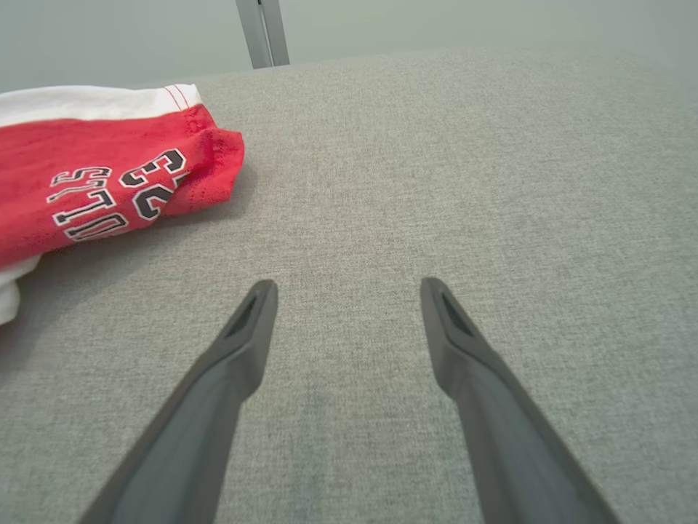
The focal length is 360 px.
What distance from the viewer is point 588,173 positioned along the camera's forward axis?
206 millimetres

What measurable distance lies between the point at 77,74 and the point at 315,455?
0.761 meters

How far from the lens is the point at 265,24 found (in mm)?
575

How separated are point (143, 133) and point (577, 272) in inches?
9.10

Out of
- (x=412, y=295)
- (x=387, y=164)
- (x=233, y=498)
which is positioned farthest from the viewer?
(x=387, y=164)

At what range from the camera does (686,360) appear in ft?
0.453

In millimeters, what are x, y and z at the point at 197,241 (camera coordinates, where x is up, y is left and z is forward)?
(11, 80, 183)

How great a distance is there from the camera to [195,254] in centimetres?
17.8

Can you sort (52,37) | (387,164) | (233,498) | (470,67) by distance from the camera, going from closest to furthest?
(233,498), (387,164), (470,67), (52,37)

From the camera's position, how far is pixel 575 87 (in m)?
0.280

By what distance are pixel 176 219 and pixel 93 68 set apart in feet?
1.980

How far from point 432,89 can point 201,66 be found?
502 mm

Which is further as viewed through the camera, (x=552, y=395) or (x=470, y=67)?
(x=470, y=67)

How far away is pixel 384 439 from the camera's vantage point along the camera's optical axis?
0.126 meters

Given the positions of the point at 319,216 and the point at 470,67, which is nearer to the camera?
the point at 319,216

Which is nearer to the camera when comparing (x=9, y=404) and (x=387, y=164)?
(x=9, y=404)

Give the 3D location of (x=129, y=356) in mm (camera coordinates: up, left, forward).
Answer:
(-40, 94, 147)

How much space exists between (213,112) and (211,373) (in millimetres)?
264

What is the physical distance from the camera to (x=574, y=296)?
0.156m

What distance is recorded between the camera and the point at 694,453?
11.9cm

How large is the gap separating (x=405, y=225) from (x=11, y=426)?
0.629ft

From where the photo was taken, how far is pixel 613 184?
200 millimetres

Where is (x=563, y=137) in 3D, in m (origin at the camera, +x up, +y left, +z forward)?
(0.080, -0.137, 0.231)
